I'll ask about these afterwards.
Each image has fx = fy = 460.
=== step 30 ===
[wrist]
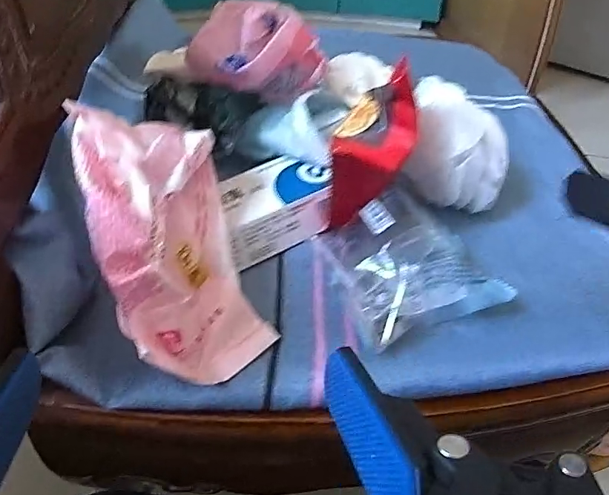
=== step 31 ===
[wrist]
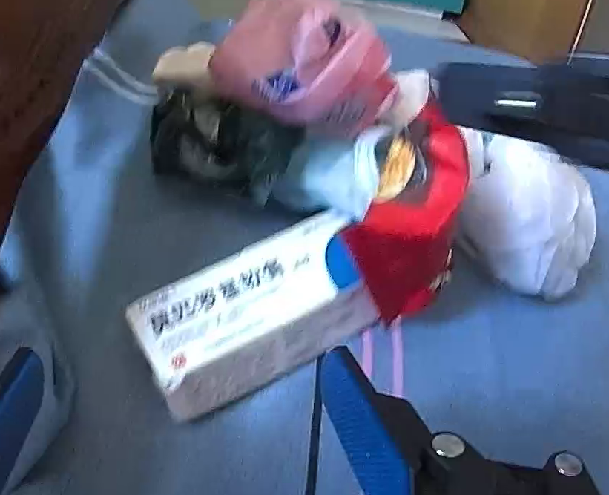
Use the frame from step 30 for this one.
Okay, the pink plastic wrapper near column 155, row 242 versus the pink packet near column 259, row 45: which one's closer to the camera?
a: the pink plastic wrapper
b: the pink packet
a
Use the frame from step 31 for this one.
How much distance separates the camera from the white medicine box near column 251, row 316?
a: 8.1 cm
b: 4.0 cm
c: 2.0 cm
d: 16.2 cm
d
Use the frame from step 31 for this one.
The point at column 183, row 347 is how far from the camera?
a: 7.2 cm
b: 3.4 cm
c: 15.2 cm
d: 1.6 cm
c
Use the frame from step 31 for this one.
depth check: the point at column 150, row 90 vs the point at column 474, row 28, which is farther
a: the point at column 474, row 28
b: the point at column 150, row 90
a
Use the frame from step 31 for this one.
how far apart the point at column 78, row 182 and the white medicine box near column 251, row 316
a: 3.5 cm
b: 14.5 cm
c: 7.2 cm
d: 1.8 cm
b
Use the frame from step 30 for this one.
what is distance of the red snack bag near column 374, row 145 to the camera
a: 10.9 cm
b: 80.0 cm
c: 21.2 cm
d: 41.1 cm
c
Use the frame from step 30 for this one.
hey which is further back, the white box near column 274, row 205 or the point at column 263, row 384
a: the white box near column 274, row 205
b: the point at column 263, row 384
a
